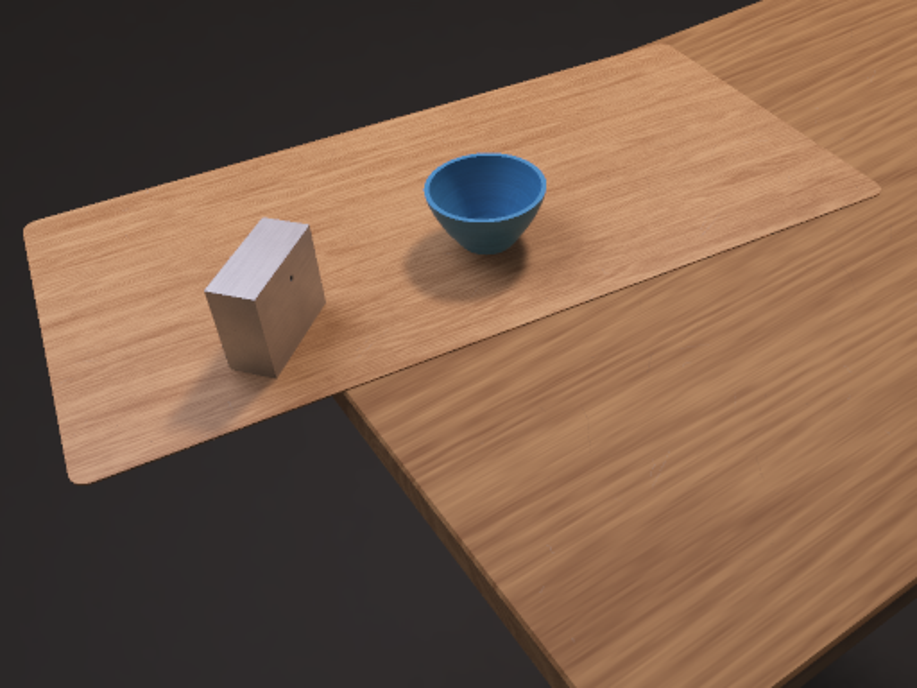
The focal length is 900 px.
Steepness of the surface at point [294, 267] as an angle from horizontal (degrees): 90 degrees
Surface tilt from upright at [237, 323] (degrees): 0 degrees
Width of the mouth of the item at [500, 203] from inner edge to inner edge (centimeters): 8.3 centimeters
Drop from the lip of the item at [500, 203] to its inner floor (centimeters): 4.2 centimeters
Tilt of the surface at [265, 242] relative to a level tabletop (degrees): 0 degrees
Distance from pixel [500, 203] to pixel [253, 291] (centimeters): 23.0 centimeters
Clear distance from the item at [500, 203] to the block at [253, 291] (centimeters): 9.1 centimeters
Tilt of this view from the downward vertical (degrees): 46 degrees
